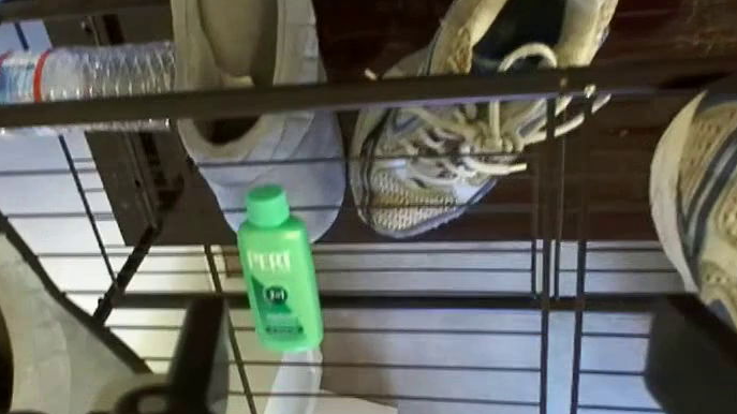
which one closer to camera, the surface at (x=529, y=296) or the top shelf near (x=418, y=89)?
[a] the surface at (x=529, y=296)
[b] the top shelf near (x=418, y=89)
=> [b] the top shelf near (x=418, y=89)
please estimate depth for the green bottle near (x=284, y=285)
[a] 0.195 m
[b] 0.424 m
[c] 0.287 m
[d] 0.132 m
=> [b] 0.424 m
The surface at (x=693, y=83) and the surface at (x=186, y=76): which of them is farther from the lens?
[a] the surface at (x=186, y=76)
[b] the surface at (x=693, y=83)
=> [a] the surface at (x=186, y=76)
Where along the depth axis is the surface at (x=91, y=40), counting from the camera?
[a] 0.624 m
[b] 0.333 m
=> [a] 0.624 m
Using depth, how far is the green bottle near (x=284, y=285) from the top shelf near (x=418, y=89)?
[a] 0.228 m
[b] 0.074 m
[c] 0.130 m
=> [c] 0.130 m
Which object, the surface at (x=570, y=21) or the surface at (x=675, y=207), has more distance to the camera?
[a] the surface at (x=675, y=207)
[b] the surface at (x=570, y=21)
=> [b] the surface at (x=570, y=21)
From this vantage point, how far off is the surface at (x=356, y=159)?
[a] 0.996 m
[b] 0.298 m
[c] 1.822 m
[d] 0.545 m
=> [d] 0.545 m
